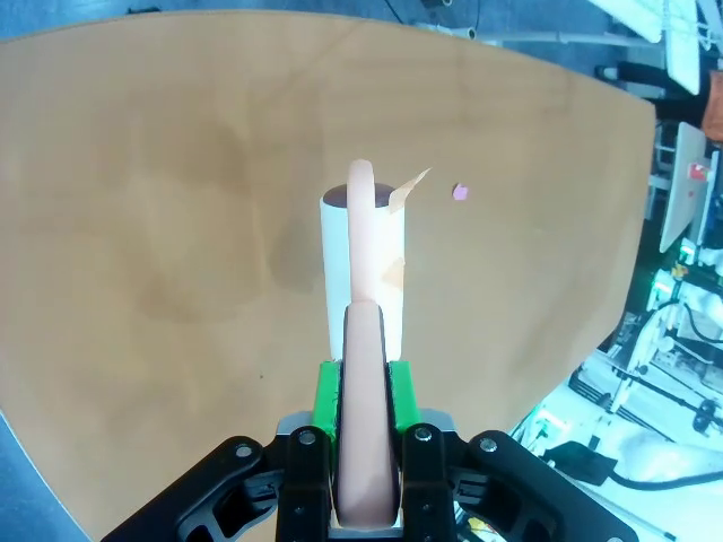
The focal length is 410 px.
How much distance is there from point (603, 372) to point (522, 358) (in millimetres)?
1746

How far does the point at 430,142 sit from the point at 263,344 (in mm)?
211

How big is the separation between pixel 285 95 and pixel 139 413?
0.23 metres

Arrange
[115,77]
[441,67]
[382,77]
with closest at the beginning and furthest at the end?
[115,77] → [382,77] → [441,67]

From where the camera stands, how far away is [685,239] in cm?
201.7

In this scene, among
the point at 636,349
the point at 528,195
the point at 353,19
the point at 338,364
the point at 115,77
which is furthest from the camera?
the point at 636,349

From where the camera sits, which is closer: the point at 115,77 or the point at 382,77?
the point at 115,77

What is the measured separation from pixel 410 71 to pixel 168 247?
220 mm

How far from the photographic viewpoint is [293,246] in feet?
0.91

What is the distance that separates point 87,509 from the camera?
0.747 ft

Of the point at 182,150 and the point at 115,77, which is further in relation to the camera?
the point at 182,150

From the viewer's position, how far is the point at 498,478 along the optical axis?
0.09 meters

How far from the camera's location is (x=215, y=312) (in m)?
0.26

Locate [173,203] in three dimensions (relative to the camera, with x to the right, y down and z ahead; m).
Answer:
(-0.108, -0.043, 0.218)

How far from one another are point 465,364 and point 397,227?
1.102ft

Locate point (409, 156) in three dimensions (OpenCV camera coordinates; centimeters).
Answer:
(4.0, -9.8, 31.7)

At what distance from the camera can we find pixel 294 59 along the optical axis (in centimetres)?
23.3

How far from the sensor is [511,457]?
9.5cm

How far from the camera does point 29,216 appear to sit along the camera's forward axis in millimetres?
166

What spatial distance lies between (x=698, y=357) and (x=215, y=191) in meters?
5.17

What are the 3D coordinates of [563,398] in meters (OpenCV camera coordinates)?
(0.536, 0.315, 0.954)

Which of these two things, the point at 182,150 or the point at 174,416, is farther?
the point at 174,416

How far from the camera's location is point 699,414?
140.5 cm
